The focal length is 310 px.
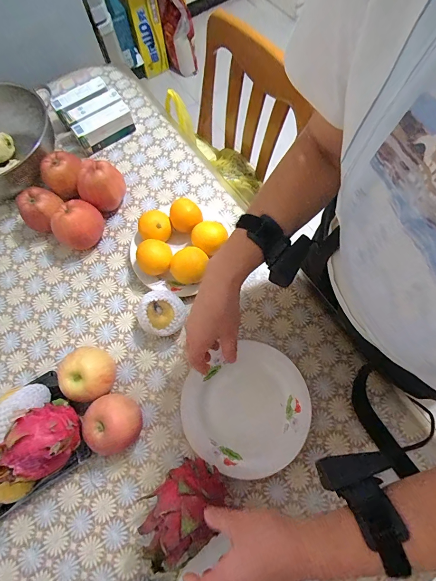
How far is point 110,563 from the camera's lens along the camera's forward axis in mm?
456

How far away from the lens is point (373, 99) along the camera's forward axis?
0.765 ft

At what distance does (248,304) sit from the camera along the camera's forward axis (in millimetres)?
584

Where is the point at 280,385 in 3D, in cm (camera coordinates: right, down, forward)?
(10.4, 15.8, 52.1)

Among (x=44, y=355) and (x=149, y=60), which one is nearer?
(x=44, y=355)

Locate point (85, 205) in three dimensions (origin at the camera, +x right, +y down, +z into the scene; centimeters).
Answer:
(-24.7, -15.8, 58.3)

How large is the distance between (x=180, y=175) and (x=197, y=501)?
0.61 metres

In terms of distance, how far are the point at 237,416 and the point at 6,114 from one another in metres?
0.83

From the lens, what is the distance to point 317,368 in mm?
537

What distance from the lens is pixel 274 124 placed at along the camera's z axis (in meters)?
0.83

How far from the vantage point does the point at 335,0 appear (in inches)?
9.36

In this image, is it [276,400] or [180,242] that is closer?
[276,400]

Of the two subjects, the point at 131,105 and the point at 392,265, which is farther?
the point at 131,105

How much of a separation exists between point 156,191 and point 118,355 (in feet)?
1.17

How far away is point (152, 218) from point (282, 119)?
1.564 feet

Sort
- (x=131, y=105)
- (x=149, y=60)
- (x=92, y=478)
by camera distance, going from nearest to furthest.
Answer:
(x=92, y=478) < (x=131, y=105) < (x=149, y=60)

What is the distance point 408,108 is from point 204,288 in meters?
0.27

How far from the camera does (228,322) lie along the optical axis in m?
0.41

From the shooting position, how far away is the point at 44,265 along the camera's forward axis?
0.63 metres

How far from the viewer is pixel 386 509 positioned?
28.6 cm

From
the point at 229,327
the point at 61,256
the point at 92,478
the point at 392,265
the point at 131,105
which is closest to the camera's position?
the point at 392,265

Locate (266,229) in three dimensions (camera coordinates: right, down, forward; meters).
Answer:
(0.059, -0.076, 0.385)

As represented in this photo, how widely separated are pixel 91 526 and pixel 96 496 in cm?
3.9
